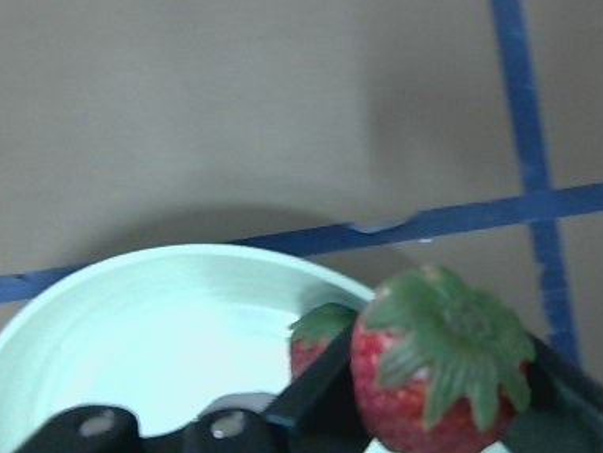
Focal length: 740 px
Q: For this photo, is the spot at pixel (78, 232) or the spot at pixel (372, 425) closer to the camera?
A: The spot at pixel (372, 425).
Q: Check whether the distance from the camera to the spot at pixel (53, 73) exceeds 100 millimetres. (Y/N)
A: Y.
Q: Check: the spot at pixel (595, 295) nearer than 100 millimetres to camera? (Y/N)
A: N.
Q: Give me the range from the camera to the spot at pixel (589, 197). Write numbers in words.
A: Two hundred thirty-five millimetres.
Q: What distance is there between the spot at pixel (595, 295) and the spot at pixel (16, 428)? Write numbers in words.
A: Two hundred ten millimetres.
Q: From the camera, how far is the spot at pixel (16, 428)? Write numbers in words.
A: Two hundred eighty-two millimetres.
